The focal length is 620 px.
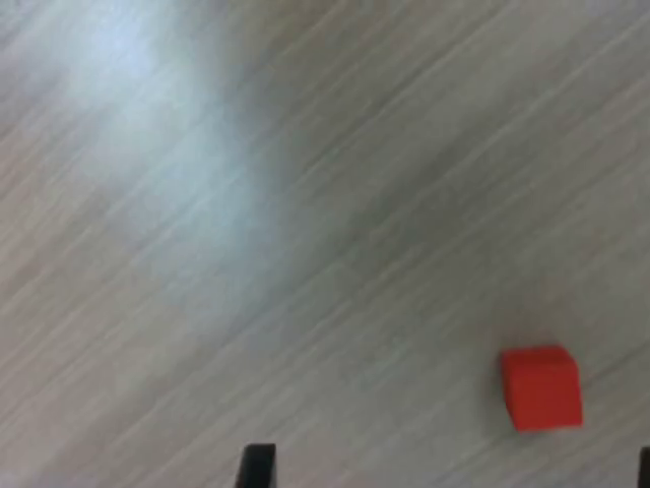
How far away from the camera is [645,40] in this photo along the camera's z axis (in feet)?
0.800

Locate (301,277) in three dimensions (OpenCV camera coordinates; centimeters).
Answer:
(-1.0, 1.4, 27.4)

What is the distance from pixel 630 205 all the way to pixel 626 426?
93 millimetres

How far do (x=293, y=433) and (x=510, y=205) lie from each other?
0.140m

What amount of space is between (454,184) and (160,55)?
0.449 ft

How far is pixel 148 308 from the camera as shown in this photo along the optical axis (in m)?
0.285

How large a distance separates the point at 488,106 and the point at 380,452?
15.8cm

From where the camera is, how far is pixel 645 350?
0.259 m

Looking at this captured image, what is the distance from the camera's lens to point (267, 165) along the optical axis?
0.269 meters

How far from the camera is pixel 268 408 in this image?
0.284m

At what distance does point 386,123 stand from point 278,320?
9.8 cm

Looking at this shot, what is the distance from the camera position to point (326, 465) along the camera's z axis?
284 millimetres

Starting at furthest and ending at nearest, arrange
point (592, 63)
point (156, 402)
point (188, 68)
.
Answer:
point (156, 402), point (188, 68), point (592, 63)

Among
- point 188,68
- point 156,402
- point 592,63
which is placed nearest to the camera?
point 592,63

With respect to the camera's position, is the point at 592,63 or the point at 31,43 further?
the point at 31,43

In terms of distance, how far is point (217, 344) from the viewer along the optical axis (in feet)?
0.930

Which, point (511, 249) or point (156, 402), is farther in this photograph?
point (156, 402)

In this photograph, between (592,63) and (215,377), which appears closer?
(592,63)

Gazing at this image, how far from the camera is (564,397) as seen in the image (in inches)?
9.43

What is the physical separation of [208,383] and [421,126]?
0.150m

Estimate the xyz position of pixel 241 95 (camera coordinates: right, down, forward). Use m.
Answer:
(-0.035, -0.065, 0.267)

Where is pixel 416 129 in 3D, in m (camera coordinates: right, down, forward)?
(0.039, -0.048, 0.259)

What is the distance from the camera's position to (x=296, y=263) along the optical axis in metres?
0.274
